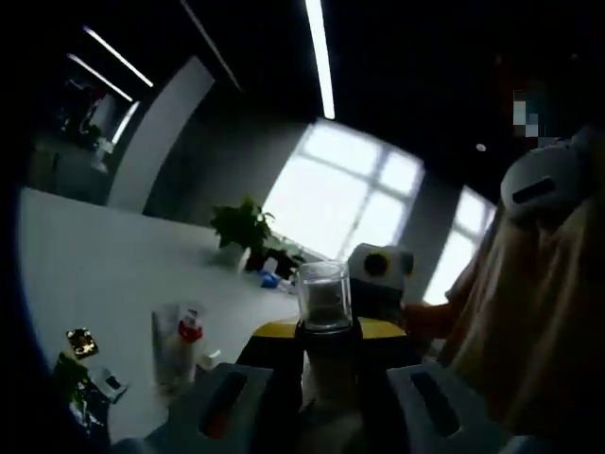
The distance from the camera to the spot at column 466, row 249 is 2.2 m.
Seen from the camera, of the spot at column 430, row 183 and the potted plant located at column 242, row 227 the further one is the spot at column 430, row 183.
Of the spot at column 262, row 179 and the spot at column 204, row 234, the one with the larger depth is the spot at column 262, row 179.
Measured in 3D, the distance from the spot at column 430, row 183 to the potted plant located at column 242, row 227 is 2.3 m.
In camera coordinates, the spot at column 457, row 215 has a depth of 2.2 m.
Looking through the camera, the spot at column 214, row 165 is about 2.5 m away.
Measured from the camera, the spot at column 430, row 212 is 2.3 m away.
